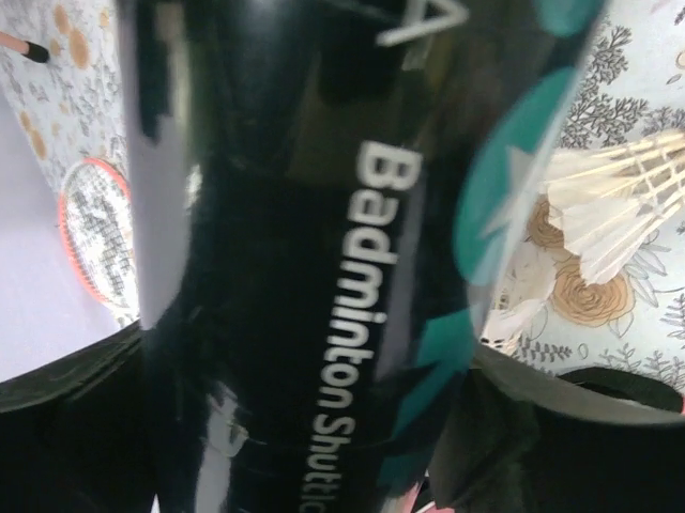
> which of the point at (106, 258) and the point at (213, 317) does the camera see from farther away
The point at (106, 258) is farther.
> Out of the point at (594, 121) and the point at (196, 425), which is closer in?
The point at (196, 425) sits closer.
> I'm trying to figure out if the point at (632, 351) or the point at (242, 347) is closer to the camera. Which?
That's the point at (242, 347).
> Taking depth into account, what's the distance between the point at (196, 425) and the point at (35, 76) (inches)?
About 25.6 in apart.
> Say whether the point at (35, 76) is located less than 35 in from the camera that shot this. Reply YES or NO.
YES
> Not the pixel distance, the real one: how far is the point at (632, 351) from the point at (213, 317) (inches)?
Straight line: 10.2 in.
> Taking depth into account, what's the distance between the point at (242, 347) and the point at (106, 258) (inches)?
Looks like 23.5 in.
